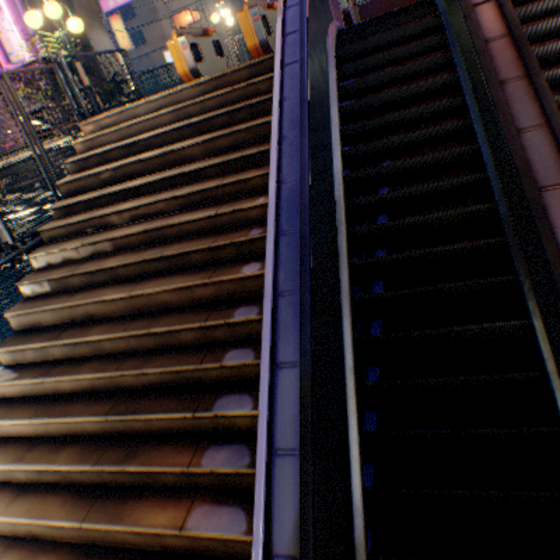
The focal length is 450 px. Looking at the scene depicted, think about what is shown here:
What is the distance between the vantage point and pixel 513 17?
378cm

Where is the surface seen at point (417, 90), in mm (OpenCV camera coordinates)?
(1672, -2333, 5252)

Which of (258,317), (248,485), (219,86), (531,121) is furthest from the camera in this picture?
(219,86)

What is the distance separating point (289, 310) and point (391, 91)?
341cm

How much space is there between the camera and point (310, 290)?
135 inches

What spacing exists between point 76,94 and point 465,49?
665cm

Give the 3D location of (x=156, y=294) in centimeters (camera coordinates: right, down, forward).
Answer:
(-139, 13, 499)

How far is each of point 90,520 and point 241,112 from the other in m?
4.79

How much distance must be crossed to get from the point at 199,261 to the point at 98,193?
7.47 feet

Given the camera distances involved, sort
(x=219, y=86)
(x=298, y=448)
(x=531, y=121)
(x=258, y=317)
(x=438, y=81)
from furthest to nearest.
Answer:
(x=219, y=86) > (x=438, y=81) > (x=258, y=317) > (x=531, y=121) > (x=298, y=448)

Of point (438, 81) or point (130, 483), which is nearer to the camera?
point (130, 483)

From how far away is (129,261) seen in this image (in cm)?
528

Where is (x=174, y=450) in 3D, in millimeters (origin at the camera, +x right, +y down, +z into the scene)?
(-955, 1475, 4208)

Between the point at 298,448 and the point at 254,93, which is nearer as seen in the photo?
the point at 298,448

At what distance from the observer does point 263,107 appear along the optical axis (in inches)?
225

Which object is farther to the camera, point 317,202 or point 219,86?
point 219,86

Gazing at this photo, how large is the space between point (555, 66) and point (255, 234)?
12.4 feet

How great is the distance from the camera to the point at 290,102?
4492 mm

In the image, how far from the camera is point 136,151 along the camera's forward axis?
21.4ft

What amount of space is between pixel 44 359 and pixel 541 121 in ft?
18.7

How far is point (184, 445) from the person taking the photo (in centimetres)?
421

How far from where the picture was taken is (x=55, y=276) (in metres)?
5.71

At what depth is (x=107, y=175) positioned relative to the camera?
21.1ft
